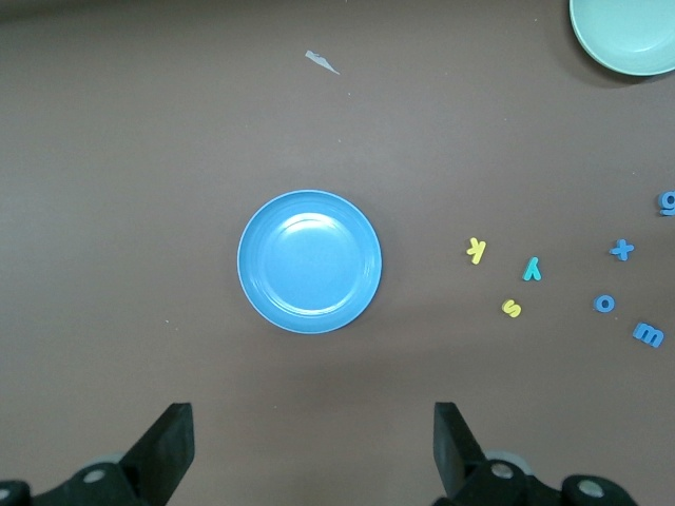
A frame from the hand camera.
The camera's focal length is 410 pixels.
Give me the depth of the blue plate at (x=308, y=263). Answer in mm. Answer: 574 millimetres
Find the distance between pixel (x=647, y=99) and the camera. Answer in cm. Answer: 55.5 centimetres
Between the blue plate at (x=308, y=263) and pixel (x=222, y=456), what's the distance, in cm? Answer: 31.9 centimetres
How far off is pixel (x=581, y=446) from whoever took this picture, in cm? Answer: 59.0 centimetres
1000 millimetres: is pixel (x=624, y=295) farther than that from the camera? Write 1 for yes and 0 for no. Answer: 0
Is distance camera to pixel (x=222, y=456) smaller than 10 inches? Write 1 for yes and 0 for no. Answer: 0
